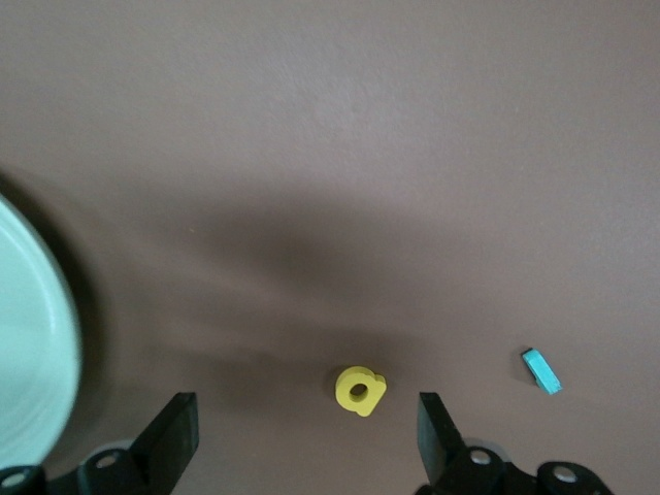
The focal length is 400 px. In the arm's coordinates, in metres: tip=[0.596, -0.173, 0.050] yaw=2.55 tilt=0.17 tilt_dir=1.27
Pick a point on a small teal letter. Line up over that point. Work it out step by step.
Small teal letter: at (541, 371)
Going straight down, the gripper lands at: (309, 339)
Error right in the image: about 0.129 m
Error up in the image: about -0.022 m
Image right, in the arm's axes = (cos(yaw), sin(yaw)) = (cos(2.55), sin(2.55)) = (-0.830, 0.558)
Image up, in the arm's axes = (-sin(yaw), cos(yaw)) = (-0.558, -0.830)
Move = error right * image right + error up * image up = 0.129 * (-0.830, 0.558) + (-0.022) * (-0.558, -0.830) = (-0.095, 0.090) m
Goal = tip + move = (0.596, -0.173) + (-0.095, 0.090) = (0.501, -0.083) m
Length of the move = sqrt((-0.095)^2 + 0.090^2) = 0.131 m
Lined up before the move (within 0.02 m)? 0.131 >= 0.02, so no
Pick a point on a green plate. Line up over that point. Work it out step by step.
Green plate: at (31, 350)
Going straight down, the gripper lands at: (309, 339)
Error right in the image: about -0.143 m
Error up in the image: about 0.004 m
Image right, in the arm's axes = (cos(yaw), sin(yaw)) = (cos(2.55), sin(2.55)) = (-0.830, 0.558)
Image up, in the arm's axes = (-sin(yaw), cos(yaw)) = (-0.558, -0.830)
Move = error right * image right + error up * image up = -0.143 * (-0.830, 0.558) + 0.004 * (-0.558, -0.830) = (0.116, -0.083) m
Goal = tip + move = (0.596, -0.173) + (0.116, -0.083) = (0.712, -0.256) m
Length of the move = sqrt(0.116^2 + (-0.083)^2) = 0.143 m
Lined up before the move (within 0.02 m)? 0.143 >= 0.02, so no
